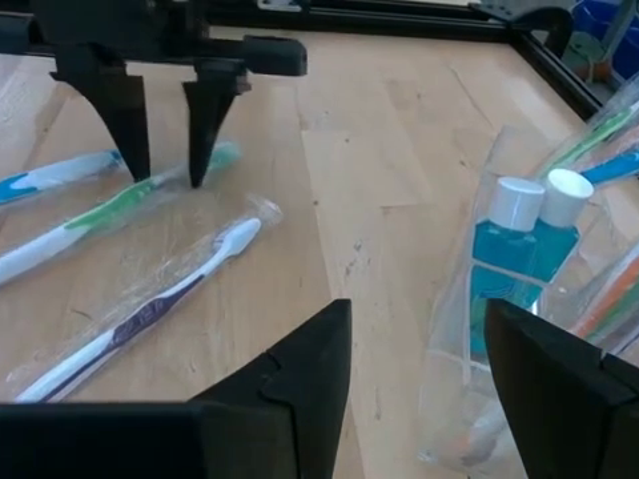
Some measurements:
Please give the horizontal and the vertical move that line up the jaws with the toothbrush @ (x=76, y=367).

151mm left, 70mm down

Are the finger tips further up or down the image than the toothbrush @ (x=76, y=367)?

up

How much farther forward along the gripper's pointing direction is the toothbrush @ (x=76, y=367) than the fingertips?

71mm

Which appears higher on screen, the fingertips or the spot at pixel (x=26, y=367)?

the fingertips

